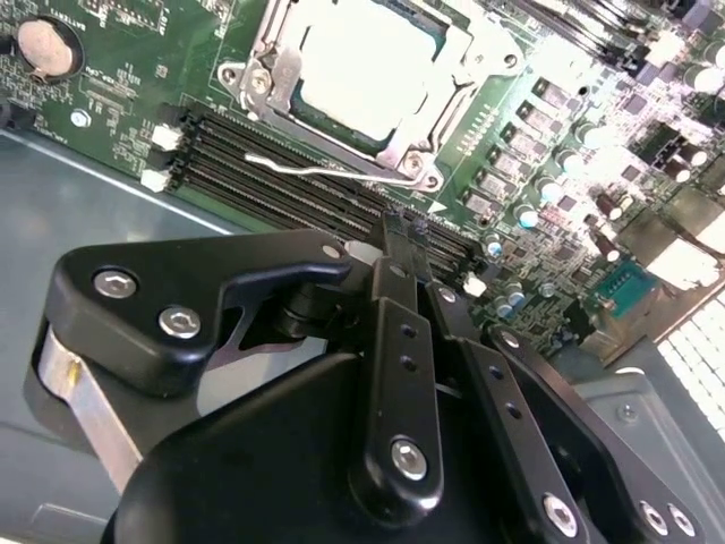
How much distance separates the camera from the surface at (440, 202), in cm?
Approximately 20.3 centimeters.
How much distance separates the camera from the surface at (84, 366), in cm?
Approximately 6.9 centimeters.
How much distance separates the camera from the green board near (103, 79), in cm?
Approximately 18.1 centimeters.
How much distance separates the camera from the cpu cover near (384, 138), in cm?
Approximately 18.4 centimeters.
